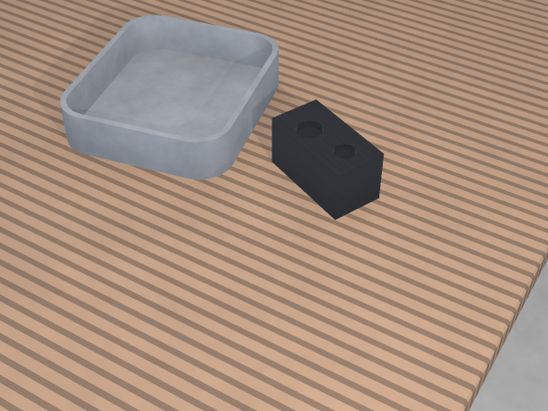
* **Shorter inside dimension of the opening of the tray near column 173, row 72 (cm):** 16.4
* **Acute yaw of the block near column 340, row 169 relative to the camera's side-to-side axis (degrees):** 55
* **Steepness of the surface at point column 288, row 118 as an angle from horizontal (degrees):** 0
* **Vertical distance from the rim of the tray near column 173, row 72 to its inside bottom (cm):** 3.9
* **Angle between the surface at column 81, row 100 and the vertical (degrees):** 0
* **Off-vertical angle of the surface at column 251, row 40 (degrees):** 0
